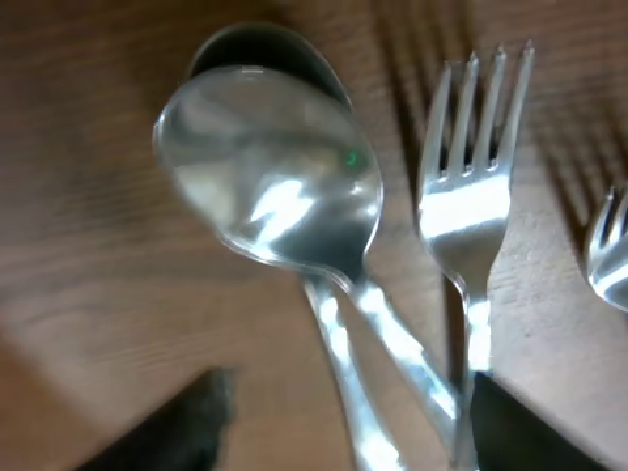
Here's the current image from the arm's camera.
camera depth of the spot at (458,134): 4.3 inches
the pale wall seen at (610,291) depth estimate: not in the image
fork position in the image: (471,196)
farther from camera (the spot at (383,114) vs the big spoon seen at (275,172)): the spot at (383,114)
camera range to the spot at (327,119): 3.3 inches
